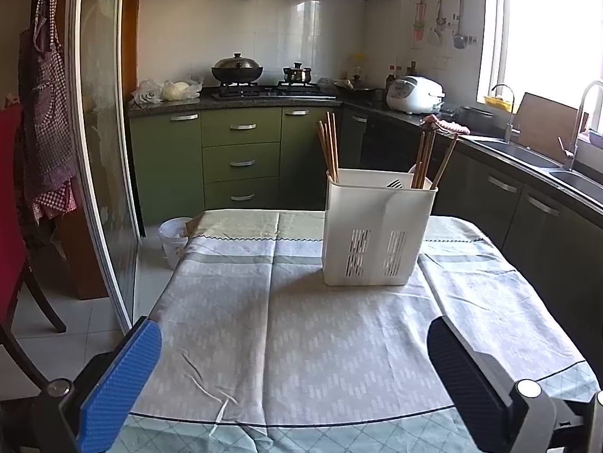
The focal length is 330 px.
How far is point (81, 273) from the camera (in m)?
1.282
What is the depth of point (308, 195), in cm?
215.3
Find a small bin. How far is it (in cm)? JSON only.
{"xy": [376, 224], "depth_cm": 41.2}
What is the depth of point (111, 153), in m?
1.204
